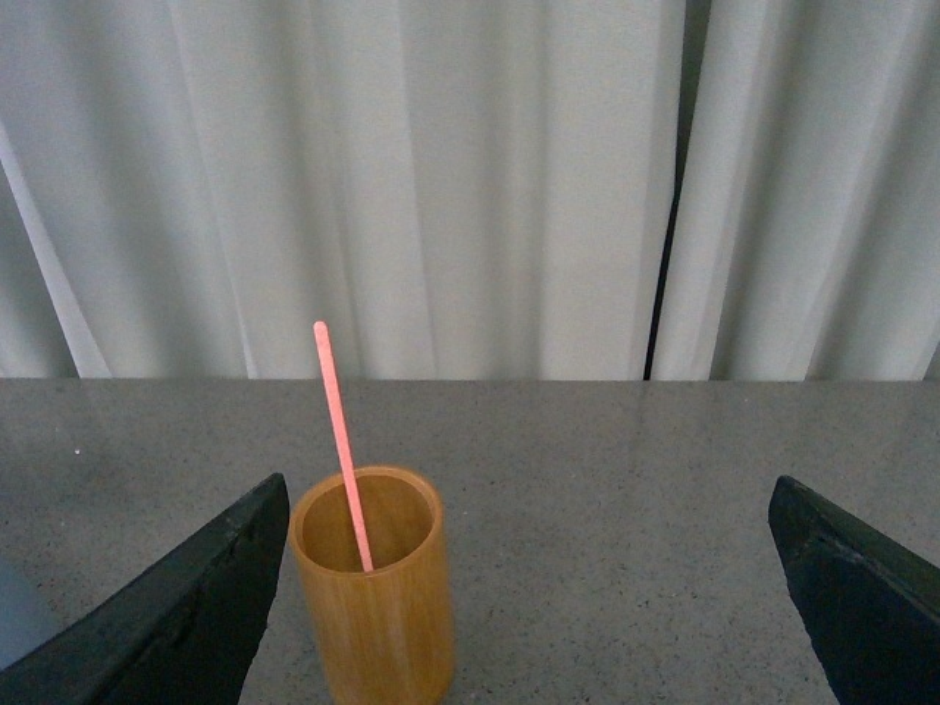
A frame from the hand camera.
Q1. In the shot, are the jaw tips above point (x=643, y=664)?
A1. yes

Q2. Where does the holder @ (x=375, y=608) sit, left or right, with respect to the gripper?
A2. left

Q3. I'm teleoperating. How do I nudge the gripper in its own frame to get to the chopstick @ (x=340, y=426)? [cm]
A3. 7.9 cm left, then 11.8 cm down, then 17.8 cm forward

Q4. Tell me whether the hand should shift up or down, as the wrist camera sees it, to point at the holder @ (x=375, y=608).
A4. down

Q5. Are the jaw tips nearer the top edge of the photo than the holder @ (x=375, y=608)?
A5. yes

